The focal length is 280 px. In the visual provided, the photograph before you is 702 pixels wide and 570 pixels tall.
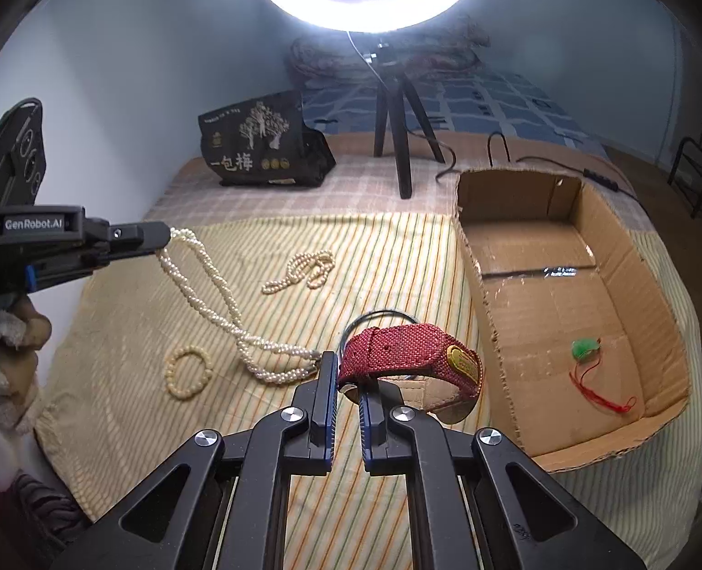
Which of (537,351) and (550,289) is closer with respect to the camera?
(537,351)

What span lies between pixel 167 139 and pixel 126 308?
43.8 centimetres

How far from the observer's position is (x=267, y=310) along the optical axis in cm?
26.4

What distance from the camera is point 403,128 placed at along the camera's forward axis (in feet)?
0.997

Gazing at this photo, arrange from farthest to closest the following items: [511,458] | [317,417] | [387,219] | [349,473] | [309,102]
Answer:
[309,102] → [387,219] → [349,473] → [317,417] → [511,458]

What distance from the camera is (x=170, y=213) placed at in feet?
1.472

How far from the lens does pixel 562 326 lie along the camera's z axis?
0.187m

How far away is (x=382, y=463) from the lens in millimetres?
63

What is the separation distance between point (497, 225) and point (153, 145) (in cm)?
68.6

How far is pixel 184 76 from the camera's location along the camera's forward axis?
0.471 m

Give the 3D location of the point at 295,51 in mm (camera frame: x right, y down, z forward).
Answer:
(-204, -885, 773)

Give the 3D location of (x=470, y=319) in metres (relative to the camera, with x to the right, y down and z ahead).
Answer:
(0.099, 0.029, 0.216)

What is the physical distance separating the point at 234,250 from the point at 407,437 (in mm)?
319

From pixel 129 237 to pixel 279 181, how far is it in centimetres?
30.5

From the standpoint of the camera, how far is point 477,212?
0.888 feet

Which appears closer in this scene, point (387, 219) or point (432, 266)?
point (432, 266)

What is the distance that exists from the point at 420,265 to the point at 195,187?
49.6 cm

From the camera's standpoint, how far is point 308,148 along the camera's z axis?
13.78 inches

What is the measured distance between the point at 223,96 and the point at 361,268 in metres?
0.744

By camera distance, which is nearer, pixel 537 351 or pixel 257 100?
pixel 537 351

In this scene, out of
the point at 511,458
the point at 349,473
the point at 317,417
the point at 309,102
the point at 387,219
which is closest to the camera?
the point at 511,458

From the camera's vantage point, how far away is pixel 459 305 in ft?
0.744

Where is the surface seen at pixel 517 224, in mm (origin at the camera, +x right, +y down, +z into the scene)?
(182, -67, 263)
